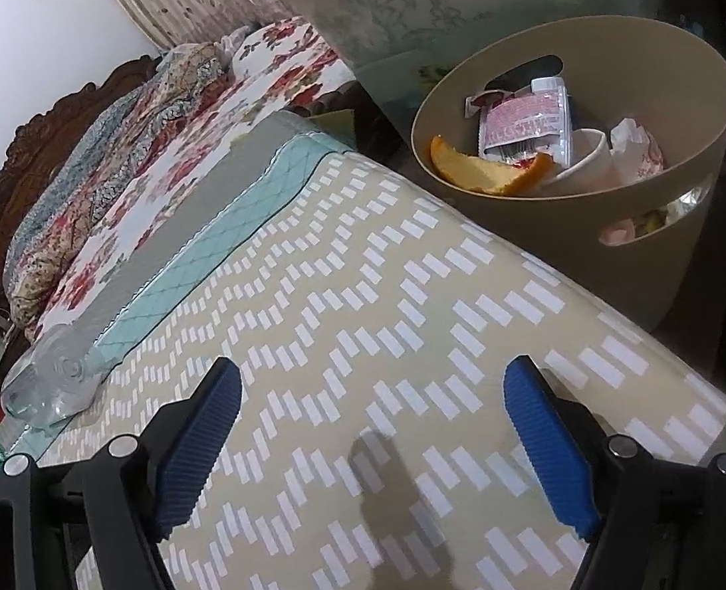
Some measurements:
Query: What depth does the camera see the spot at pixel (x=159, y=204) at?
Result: Its depth is about 80.0 centimetres.
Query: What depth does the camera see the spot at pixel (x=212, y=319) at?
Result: Its depth is about 24.4 centimetres.
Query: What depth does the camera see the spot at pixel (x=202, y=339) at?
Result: Its depth is about 23.6 centimetres.
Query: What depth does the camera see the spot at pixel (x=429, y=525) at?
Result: Its depth is about 10.8 centimetres.
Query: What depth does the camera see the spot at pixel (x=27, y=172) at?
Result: Its depth is about 159.8 centimetres.
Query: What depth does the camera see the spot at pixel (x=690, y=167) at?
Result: Its depth is about 13.1 centimetres.
